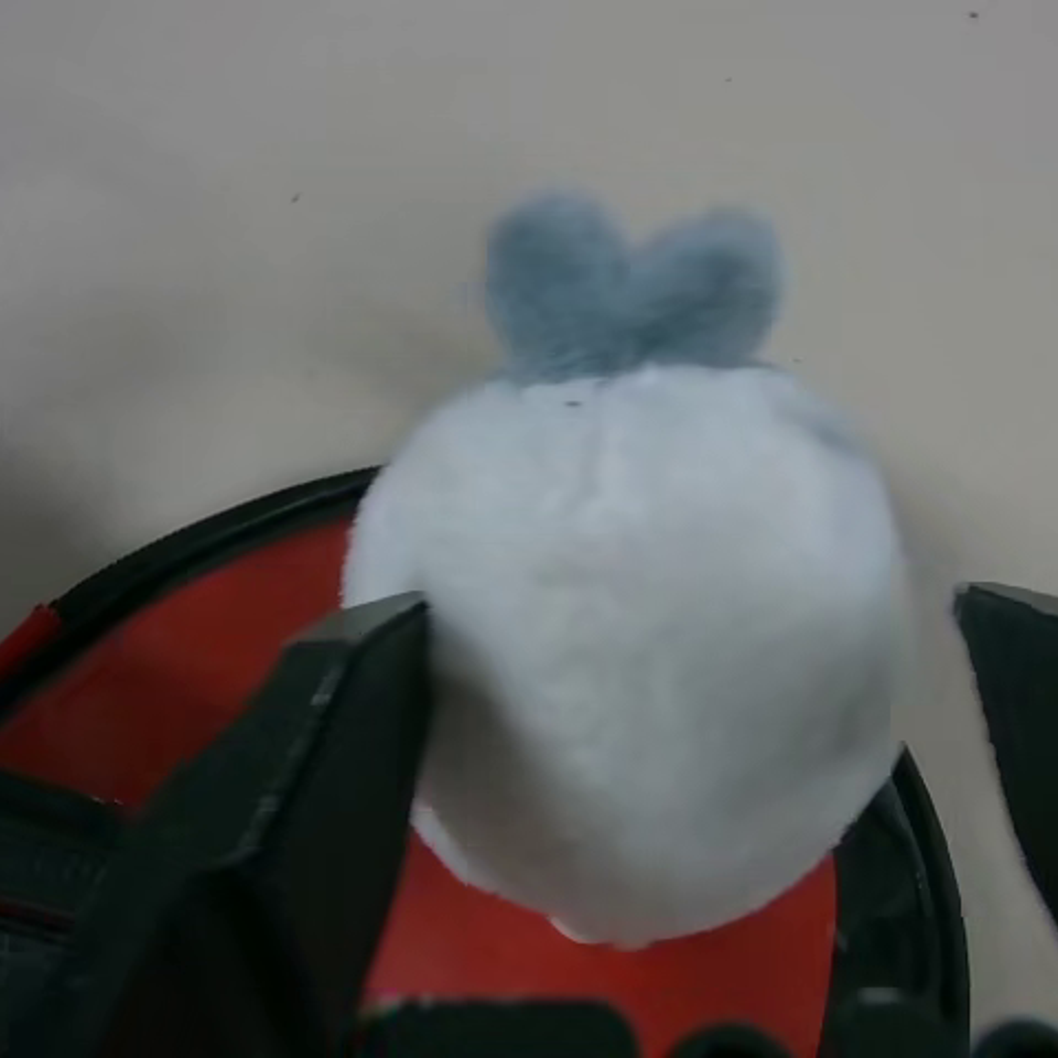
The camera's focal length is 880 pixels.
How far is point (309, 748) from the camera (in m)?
0.065
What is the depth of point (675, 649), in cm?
8.6
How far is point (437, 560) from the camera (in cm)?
9.4
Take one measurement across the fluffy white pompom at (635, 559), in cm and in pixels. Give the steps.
Physical size ≈ 5.2 cm
Edge pixels: (433, 624), (882, 480)
Apparent size = √((882 - 433)² + (624 - 480)²) = 472 px
